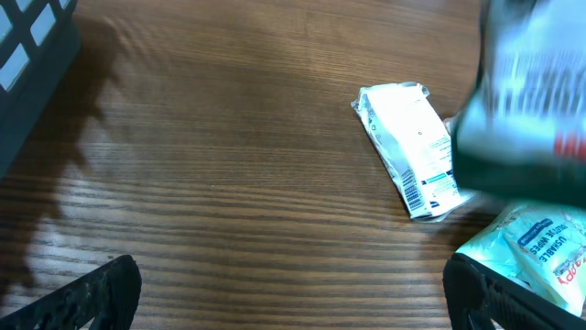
The printed barcode, relative to the gripper: left side or right side?
Right
The white packet at <401, 122>, relative to the gripper: left side or right side?
Right
What's the forward offset of the printed barcode from the fingertips along the tool axis? [cm]
12.4 cm
